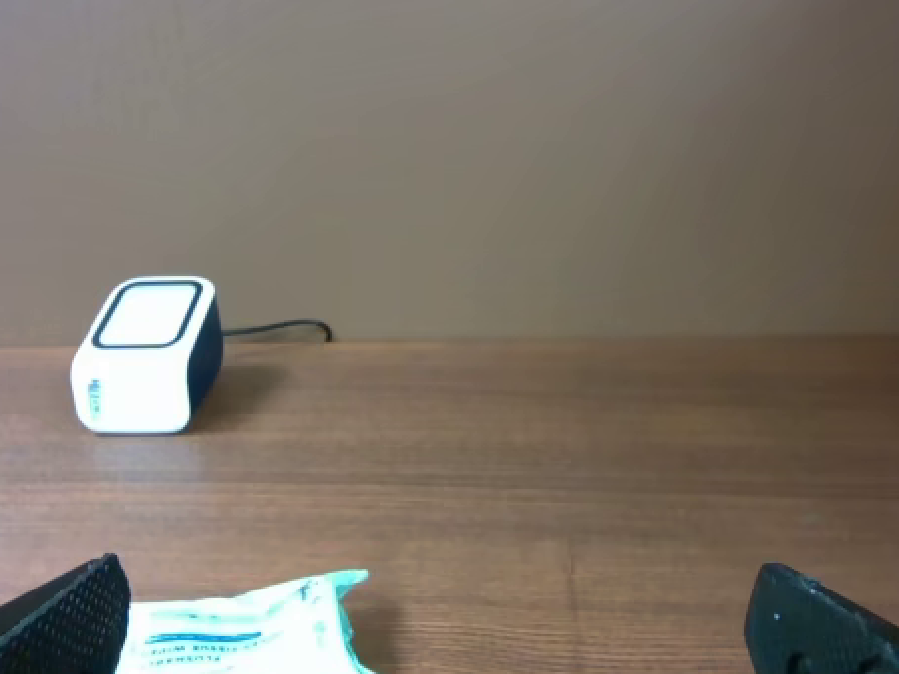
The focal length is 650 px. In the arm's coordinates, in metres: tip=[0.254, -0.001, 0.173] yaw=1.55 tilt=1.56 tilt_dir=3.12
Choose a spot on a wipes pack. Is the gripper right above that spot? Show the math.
Wipes pack: at (247, 655)
Where the gripper would land: below the picture
Offset right in the picture: about -0.085 m
Offset up in the picture: about 0.120 m
Picture right, in the arm's axes = (cos(yaw), sin(yaw)) = (cos(1.55), sin(1.55)) = (0.021, 1.000)
Picture up, in the arm's axes = (-sin(yaw), cos(yaw)) = (-1.000, 0.021)
Move = offset right * picture right + offset up * picture up = -0.085 * (0.021, 1.000) + 0.120 * (-1.000, 0.021) = (-0.122, -0.082) m
New position = tip + move = (0.254, -0.001) + (-0.122, -0.082) = (0.132, -0.083) m
Length of the move = sqrt((-0.122)^2 + (-0.082)^2) = 0.147 m
Lined up (within 0.02 m)? 0.147 >= 0.02, so no
